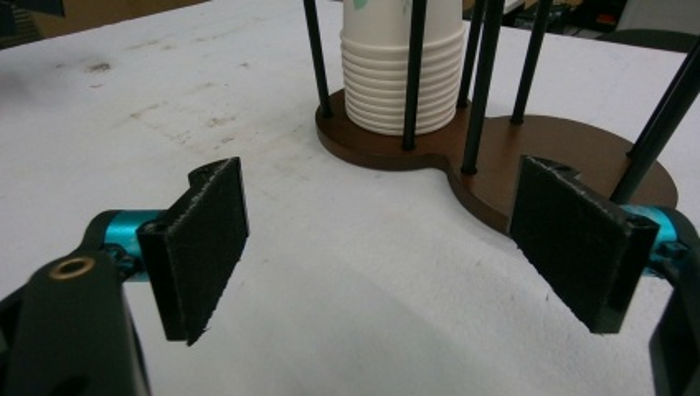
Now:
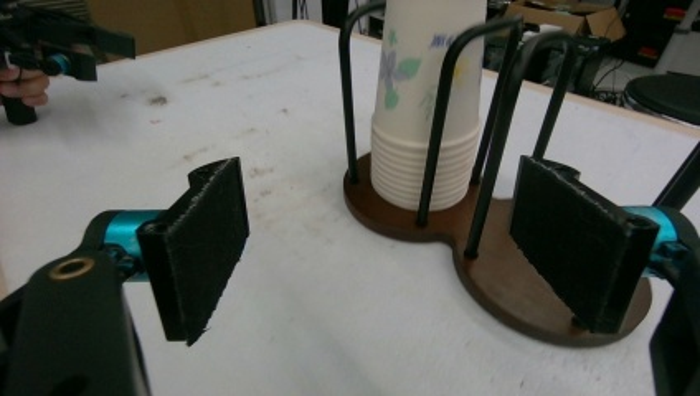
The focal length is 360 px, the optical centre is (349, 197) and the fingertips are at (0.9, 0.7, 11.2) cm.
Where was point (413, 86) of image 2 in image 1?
out of view
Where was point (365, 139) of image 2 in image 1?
[337, 79]
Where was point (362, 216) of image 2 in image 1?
[340, 150]
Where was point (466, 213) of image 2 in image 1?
[458, 133]
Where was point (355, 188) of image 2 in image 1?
[330, 122]
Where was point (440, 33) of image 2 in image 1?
out of view
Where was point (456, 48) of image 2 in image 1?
out of view
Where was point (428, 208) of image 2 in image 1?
[414, 131]
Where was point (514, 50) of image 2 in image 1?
out of view
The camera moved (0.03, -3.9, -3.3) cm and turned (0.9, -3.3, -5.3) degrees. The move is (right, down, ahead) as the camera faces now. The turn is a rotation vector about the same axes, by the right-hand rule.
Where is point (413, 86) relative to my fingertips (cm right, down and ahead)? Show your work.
In image 1: out of view, so can't triangulate
Depth: about 19.8 cm
Right of the camera = (x - centre x) * depth / focal length = (413 - 349) * 19.8 / 360 = 3.5 cm
Down from the camera = (y - centre y) * depth / focal length = (86 - 197) * 19.8 / 360 = -6.1 cm
Offset = (right, down, depth) - fingertips = (3.5, -6.1, 19.8) - (0.9, 0.7, 11.2) = (2.6, -6.8, 8.6) cm
Between the fingers? no
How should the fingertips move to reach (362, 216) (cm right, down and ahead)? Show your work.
In image 1: (340, 150)
Lens distortion: small
Corrected for the turn = (340, 150) rotated by (-0.9, 3.3, 5.3) degrees = (365, 156)
Parallax in y = 156 - 216 = -60 px
Pixels from centre = 156 - 197 = -41 px
Depth = (focal length * move down - pixels from centre * move ahead) / parallax = (360 * (-3.9) - (-41) * (-3.3)) / (-60) = (-1404 - 135.3) / (-60) = -1539.3 / (-60) = 25.7 cm
Right of the camera = (x - centre x) * depth / focal length = (362 - 349) * 25.7 / 360 = 0.9 cm
Down from the camera = (y - centre y) * depth / focal length = (216 - 197) * 25.7 / 360 = 1.4 cm
Offset = (right, down, depth) - fingertips = (0.9, 1.4, 25.7) - (0.9, 0.7, 11.2) = (0.0, 0.7, 14.5) cm
Between the fingers? no
